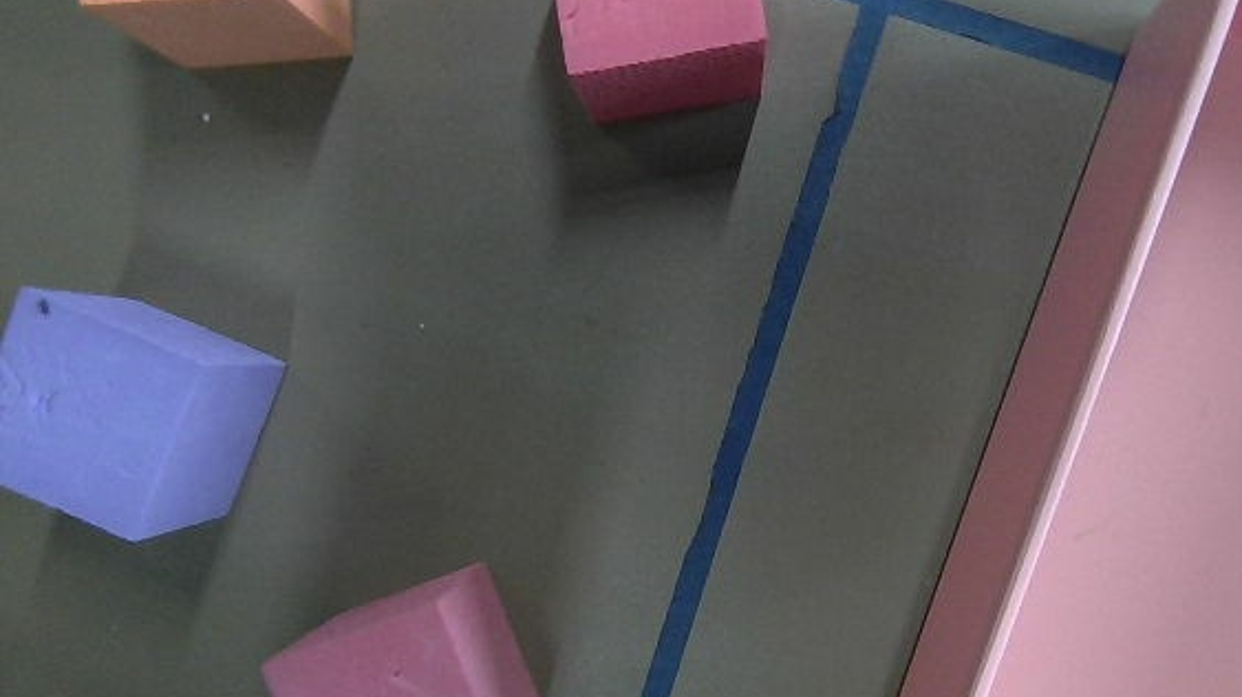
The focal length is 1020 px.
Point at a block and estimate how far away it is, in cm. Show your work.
Position in the image: (135, 413)
Opposite edges: (78, 517), (160, 312)
Span in the image = √((160 - 78)² + (517 - 312)²) = 221 px
Real span ≈ 7.3 cm
Depth = focal length · real span / span in the image = 1020 · 7.3 / 221 = 33.7 cm
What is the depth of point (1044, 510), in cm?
26.0
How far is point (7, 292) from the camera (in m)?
0.366
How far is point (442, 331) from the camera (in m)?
0.363
